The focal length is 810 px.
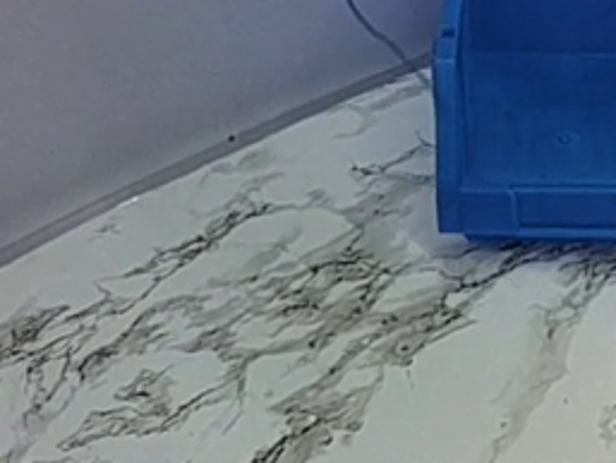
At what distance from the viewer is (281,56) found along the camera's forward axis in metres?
0.580

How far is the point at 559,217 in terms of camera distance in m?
0.418

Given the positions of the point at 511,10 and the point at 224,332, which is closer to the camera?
the point at 224,332

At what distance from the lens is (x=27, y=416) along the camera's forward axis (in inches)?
16.63

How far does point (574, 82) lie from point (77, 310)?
377 mm

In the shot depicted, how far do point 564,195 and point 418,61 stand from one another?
0.795ft

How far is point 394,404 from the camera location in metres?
0.393

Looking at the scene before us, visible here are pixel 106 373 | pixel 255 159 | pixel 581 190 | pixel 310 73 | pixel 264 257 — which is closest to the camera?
pixel 581 190

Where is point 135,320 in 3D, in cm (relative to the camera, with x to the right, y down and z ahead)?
(-10.1, 5.0, 46.2)

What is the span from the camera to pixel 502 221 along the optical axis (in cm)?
42.6

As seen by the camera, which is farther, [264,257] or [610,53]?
[610,53]

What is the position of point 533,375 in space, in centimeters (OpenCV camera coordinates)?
(11.3, 7.3, 39.2)

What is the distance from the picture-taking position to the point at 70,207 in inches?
21.48

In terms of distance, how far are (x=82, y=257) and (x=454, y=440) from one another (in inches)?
10.48

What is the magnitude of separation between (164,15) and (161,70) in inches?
1.55

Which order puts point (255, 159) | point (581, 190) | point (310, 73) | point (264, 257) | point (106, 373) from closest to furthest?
point (581, 190) → point (106, 373) → point (264, 257) → point (255, 159) → point (310, 73)

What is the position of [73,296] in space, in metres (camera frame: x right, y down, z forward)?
(-0.145, 0.039, 0.485)

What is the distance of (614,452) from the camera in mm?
351

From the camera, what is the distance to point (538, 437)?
365 millimetres

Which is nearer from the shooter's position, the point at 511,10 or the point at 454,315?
the point at 454,315

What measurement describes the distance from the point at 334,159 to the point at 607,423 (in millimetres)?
260

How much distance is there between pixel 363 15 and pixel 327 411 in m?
0.323

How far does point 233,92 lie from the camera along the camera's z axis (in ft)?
1.892
